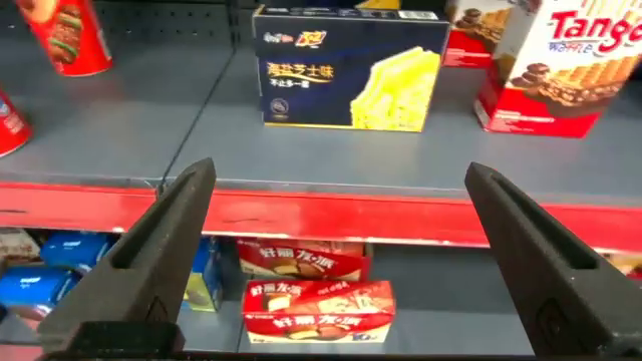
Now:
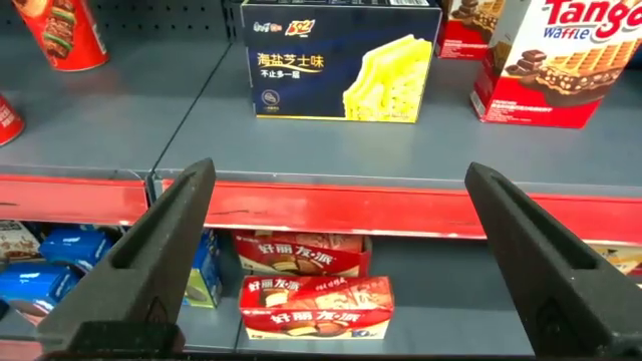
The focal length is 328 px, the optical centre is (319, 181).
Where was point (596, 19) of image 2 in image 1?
[599, 35]
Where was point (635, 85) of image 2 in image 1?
[636, 96]
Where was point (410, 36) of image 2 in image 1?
[419, 48]
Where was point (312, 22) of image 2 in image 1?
[323, 34]
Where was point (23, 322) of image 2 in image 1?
[22, 326]
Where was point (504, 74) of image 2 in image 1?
[508, 86]
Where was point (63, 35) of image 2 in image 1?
[70, 41]
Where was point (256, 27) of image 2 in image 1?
[267, 38]
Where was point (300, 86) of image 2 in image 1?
[309, 95]
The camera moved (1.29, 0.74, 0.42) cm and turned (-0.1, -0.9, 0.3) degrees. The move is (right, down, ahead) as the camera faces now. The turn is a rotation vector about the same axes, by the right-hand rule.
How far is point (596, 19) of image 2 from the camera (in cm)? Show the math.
Same point in image 1: (599, 35)
Lens distortion: small
With the camera's turn undone = (599, 35) rotated by (0.1, 0.9, -0.3) degrees = (607, 31)
Disparity in y = 31 - 19 = 12 px
Pixels from centre = 31 - 181 = -150 px
Depth = (focal length · move down - pixels from centre · move ahead) / disparity = (328 · 0.74 - (-150) · 0.42) / 12 = (242.72 - (-63)) / 12 = 305.72 / 12 = 25.5 cm
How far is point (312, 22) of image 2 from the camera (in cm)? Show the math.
Same point in image 1: (323, 34)
Lens distortion: small
With the camera's turn undone = (323, 34) rotated by (0.1, 0.9, -0.3) degrees = (327, 33)
Disparity in x = 327 - 312 = 15 px
Pixels from centre = 327 - 319 = 8 px
Depth = (focal length · move right - pixels from centre · move ahead) / disparity = (328 · 1.29 - 8 · 0.42) / 15 = (423.12 - 3.36) / 15 = 419.76 / 15 = 28.0 cm
